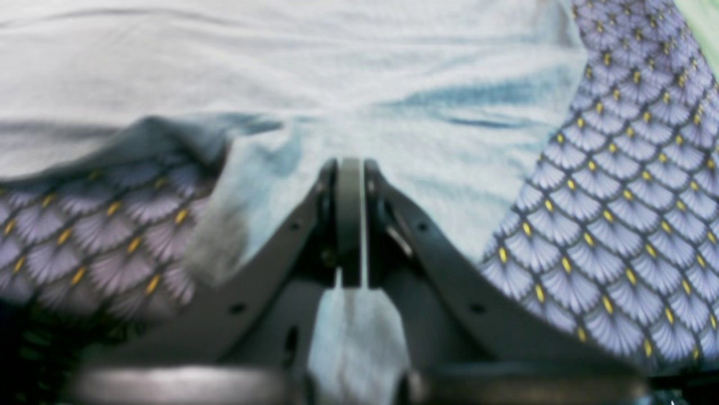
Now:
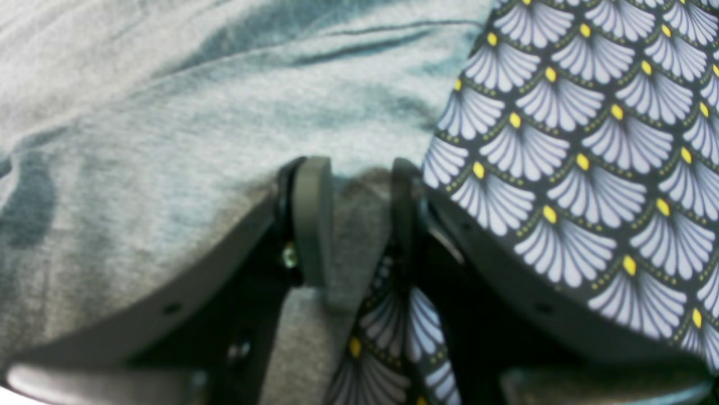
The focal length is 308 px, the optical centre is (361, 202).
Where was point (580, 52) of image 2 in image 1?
[608, 159]
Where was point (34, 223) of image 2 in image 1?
[291, 164]
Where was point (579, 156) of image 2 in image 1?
[604, 213]
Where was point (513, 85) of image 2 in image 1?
[570, 166]
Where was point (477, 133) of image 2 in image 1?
[548, 185]
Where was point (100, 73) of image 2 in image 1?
[334, 93]
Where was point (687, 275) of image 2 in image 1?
[658, 288]
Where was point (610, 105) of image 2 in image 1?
[622, 191]
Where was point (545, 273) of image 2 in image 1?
[581, 268]
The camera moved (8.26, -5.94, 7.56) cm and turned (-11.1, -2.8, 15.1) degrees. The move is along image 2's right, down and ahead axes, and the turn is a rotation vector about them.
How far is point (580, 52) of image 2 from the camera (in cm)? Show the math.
Same point in image 1: (608, 159)
Lens distortion: small
Without the rotation = (608, 159) rotated by (11.1, 2.8, -15.1) degrees = (622, 19)
Disparity in x = 622 - 580 = 42 px
Pixels from centre = 622 - 361 = 261 px
Depth = (focal length * move right - pixels from centre * move ahead) / disparity = (308 * 8.26 - 261 * 7.56) / 42 = (2544.08 - 1973.16) / 42 = 570.92 / 42 = 13.6 cm
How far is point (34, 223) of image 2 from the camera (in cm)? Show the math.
Same point in image 1: (291, 164)
Lens distortion: small
Without the rotation = (291, 164) rotated by (11.1, 2.8, -15.1) degrees = (289, 121)
Disparity in x = 289 - 34 = 255 px
Pixels from centre = 289 - 361 = -72 px
Depth = (focal length * move right - pixels from centre * move ahead) / disparity = (308 * 8.26 - (-72) * 7.56) / 255 = (2544.08 - (-544.32)) / 255 = 3088.4 / 255 = 12.1 cm
